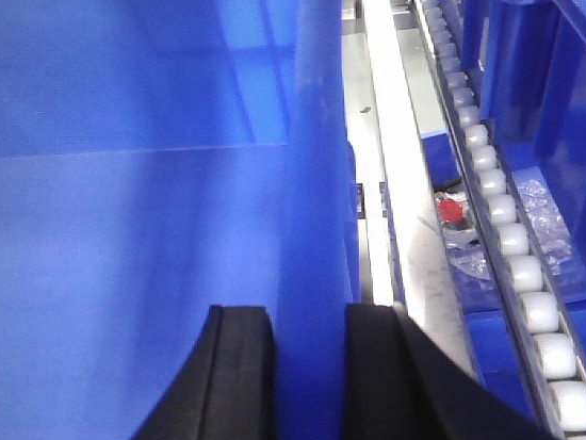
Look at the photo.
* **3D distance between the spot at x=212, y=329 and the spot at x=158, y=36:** 215 mm
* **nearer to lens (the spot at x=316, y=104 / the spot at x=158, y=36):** the spot at x=316, y=104
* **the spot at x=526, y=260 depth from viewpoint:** 422 mm
